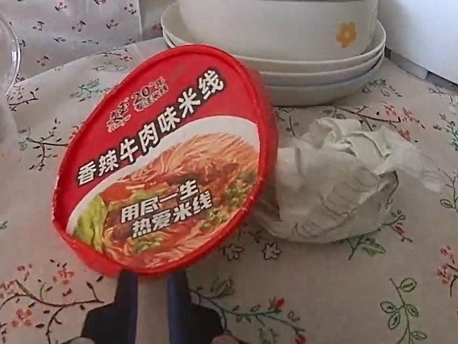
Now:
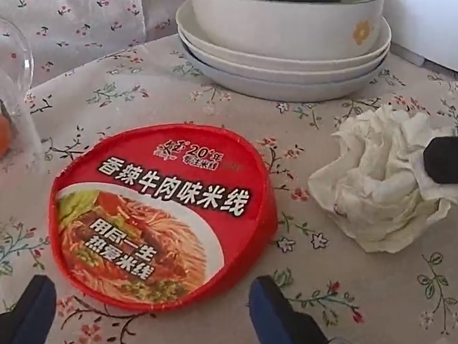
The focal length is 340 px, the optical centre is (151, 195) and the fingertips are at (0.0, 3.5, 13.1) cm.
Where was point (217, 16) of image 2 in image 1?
[198, 14]
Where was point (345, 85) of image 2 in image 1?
[327, 89]
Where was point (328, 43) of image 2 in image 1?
[309, 44]
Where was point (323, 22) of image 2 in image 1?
[303, 21]
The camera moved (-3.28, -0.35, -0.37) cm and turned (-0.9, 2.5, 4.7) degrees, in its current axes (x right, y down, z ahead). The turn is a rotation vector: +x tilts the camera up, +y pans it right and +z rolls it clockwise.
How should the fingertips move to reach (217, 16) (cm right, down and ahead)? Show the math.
In image 1: (198, 14)
Lens distortion: too large to triangulate
Depth by eye ≈ 19.4 cm
Right of the camera ≈ 4.3 cm
Down from the camera ≈ -11.5 cm
From the fingertips = (right, down, depth) - fingertips = (4.3, -11.5, 19.4) - (0.0, 3.5, 13.1) = (4.3, -15.0, 6.3) cm
Would closing now pinch that exact spot? no
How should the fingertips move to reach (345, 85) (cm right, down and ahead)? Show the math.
In image 1: (327, 89)
Lens distortion: too large to triangulate
Depth by eye ≈ 18.8 cm
Right of the camera ≈ 12.7 cm
Down from the camera ≈ -7.2 cm
From the fingertips = (right, down, depth) - fingertips = (12.7, -7.2, 18.8) - (0.0, 3.5, 13.1) = (12.7, -10.7, 5.7) cm
Would closing now pinch that exact spot? no
